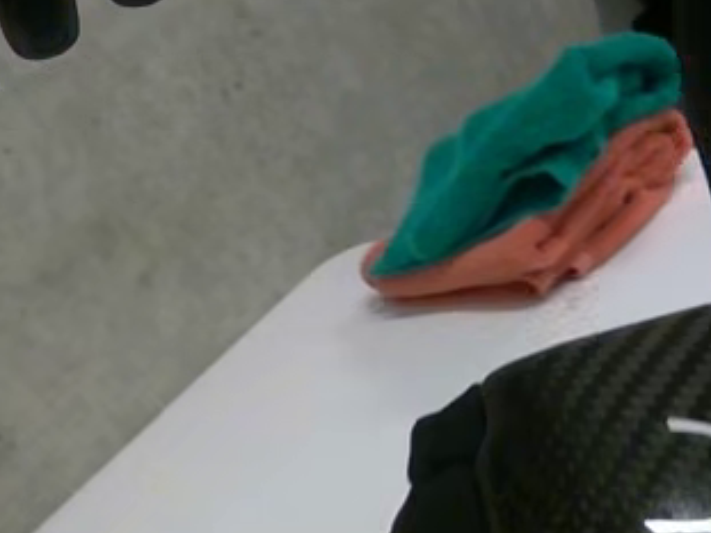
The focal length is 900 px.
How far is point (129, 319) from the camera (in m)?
0.808
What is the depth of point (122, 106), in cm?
83.6
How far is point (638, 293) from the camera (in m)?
0.551
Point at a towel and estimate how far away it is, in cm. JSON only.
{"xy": [552, 248], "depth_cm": 58.6}
